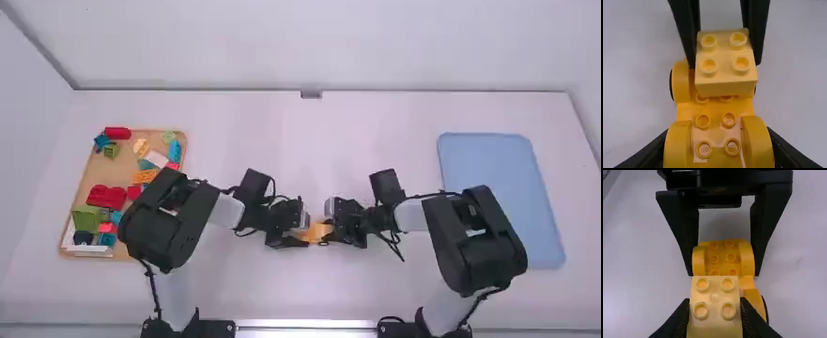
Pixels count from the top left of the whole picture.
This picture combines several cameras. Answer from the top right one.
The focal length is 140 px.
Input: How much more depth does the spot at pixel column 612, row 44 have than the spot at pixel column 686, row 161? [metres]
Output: 0.078 metres
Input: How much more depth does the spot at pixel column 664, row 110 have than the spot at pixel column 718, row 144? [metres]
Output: 0.029 metres
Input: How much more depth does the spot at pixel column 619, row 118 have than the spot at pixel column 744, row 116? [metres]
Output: 0.021 metres
